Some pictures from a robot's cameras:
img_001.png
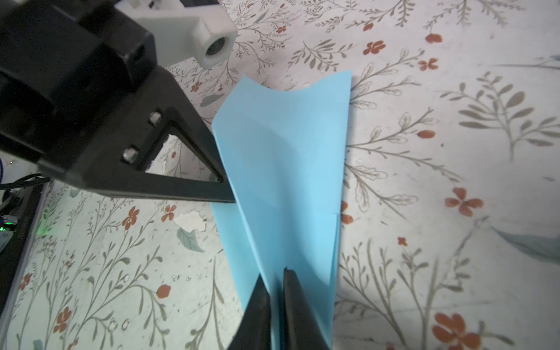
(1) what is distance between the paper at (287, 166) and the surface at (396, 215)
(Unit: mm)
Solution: 67 mm.
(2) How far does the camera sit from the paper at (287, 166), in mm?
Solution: 131 mm.
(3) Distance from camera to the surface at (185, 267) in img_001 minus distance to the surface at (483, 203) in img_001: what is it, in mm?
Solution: 42 mm.
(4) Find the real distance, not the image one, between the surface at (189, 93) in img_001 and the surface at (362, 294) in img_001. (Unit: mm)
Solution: 266 mm.
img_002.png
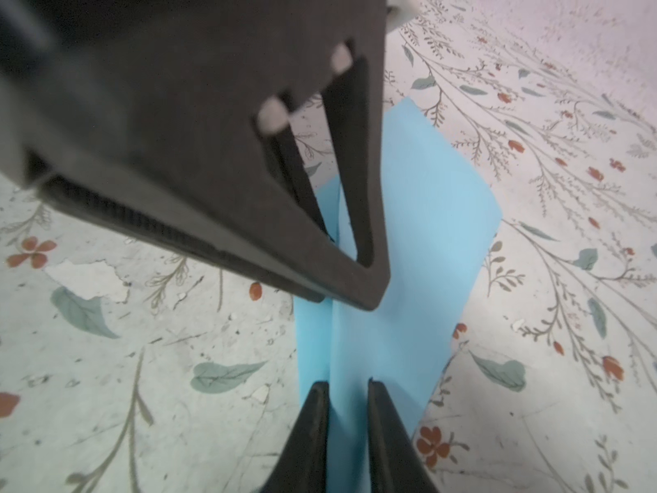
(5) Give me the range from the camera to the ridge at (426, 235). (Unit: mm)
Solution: 152 mm.
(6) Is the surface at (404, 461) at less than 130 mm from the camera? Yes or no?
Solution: Yes.
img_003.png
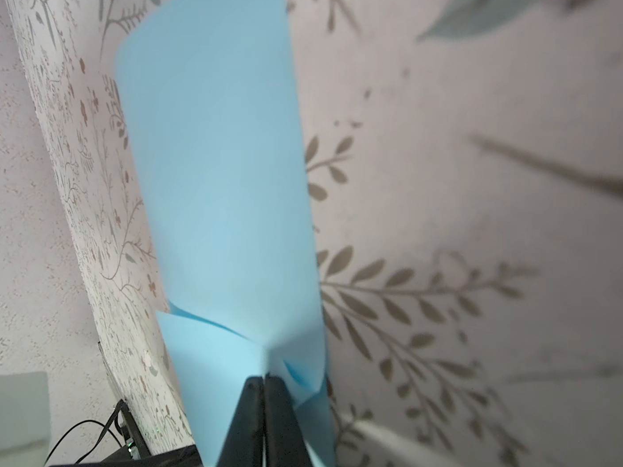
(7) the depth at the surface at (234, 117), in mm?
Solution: 75 mm.
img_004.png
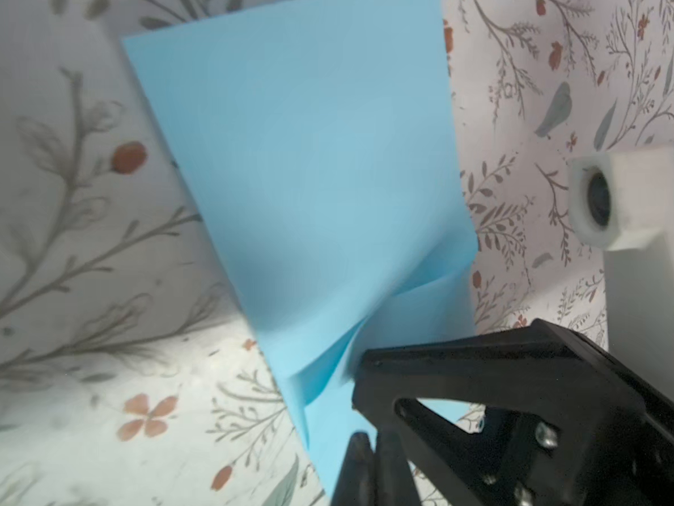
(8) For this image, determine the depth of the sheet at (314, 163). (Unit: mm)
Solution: 115 mm.
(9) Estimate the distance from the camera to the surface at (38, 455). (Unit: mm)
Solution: 101 mm.
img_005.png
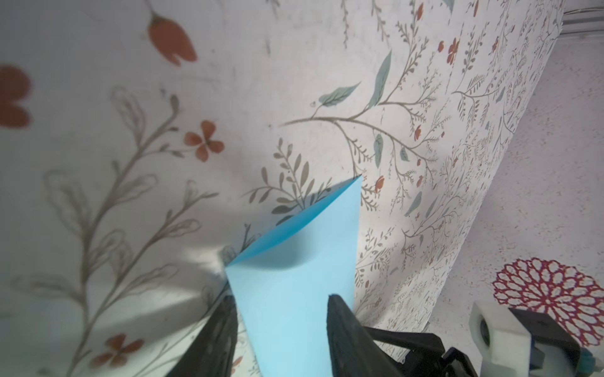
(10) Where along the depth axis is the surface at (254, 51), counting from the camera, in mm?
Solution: 71 mm.
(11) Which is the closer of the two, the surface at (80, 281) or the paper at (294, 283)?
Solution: The surface at (80, 281).
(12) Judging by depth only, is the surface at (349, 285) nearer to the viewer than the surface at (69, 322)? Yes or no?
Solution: No.
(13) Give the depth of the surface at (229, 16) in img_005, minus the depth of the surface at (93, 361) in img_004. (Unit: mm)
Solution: -37 mm.
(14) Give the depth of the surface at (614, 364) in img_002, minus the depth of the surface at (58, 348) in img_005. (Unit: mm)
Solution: 70 mm.
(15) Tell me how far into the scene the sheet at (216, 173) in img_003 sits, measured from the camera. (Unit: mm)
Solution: 88 mm.
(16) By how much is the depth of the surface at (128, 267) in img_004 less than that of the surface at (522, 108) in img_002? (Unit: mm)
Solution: 160 mm.
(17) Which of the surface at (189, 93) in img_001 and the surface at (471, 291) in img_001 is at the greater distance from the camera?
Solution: The surface at (189, 93) in img_001.
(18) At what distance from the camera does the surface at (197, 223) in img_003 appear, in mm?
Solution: 105 mm.
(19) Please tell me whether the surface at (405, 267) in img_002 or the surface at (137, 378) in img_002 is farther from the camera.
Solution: The surface at (405, 267) in img_002.
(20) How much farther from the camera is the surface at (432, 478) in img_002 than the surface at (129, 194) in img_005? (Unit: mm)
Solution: 39 mm.
